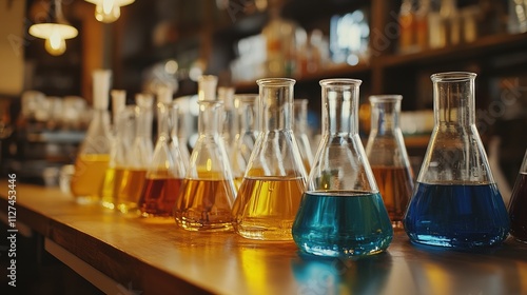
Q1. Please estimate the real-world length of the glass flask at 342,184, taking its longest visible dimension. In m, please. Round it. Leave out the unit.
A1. 0.14

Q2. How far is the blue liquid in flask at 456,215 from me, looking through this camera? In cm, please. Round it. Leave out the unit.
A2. 67

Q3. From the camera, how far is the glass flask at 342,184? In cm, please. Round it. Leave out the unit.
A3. 67

